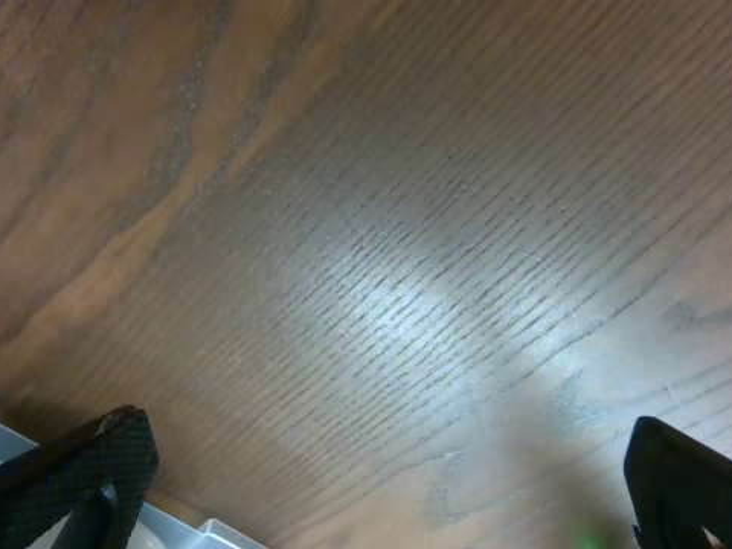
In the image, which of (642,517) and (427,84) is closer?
(642,517)

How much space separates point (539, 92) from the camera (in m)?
0.18

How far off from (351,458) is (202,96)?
0.19 metres

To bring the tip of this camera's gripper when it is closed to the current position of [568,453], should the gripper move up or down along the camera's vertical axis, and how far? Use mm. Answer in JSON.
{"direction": "down", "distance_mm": 63}

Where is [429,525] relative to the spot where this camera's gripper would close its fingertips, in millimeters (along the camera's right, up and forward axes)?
(34, -113, 194)

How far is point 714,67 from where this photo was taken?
0.18 meters

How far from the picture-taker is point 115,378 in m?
0.23

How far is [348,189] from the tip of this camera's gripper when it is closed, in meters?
0.12

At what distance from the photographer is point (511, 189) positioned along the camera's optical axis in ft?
0.64

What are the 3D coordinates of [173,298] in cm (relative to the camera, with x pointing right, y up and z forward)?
(-8.2, -1.0, 21.5)

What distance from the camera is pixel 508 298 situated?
0.22 m

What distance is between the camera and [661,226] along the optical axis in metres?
0.20

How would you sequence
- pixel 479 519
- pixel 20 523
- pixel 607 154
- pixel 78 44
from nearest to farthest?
pixel 20 523 → pixel 78 44 → pixel 607 154 → pixel 479 519

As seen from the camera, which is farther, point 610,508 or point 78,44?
point 610,508

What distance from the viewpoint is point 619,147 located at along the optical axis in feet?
0.62

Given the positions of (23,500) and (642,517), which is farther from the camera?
(642,517)

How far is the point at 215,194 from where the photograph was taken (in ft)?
0.64

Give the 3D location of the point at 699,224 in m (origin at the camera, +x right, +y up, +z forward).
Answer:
(0.142, 0.021, 0.205)

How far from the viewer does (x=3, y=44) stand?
0.17 m

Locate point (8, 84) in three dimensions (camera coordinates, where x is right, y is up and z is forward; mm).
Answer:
(-124, 66, 175)

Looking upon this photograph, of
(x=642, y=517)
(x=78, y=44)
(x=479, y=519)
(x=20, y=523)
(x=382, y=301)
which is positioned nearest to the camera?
(x=20, y=523)

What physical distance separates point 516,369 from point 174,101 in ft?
0.62

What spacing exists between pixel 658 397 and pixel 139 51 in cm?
27.9

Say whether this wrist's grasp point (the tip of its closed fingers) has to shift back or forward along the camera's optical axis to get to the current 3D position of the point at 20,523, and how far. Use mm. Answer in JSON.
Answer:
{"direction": "back", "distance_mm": 29}

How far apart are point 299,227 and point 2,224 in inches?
4.59

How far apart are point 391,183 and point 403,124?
23 mm

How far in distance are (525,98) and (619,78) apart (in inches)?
1.39
